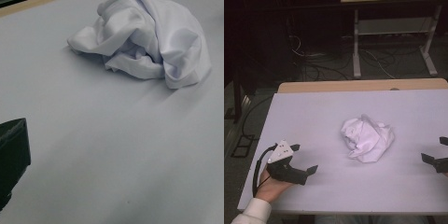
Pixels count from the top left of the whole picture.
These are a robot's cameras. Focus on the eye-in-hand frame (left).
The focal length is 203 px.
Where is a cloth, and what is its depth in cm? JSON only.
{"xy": [148, 39], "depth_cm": 22.2}
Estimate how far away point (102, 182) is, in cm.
16.7
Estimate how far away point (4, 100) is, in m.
0.23
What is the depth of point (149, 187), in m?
0.17
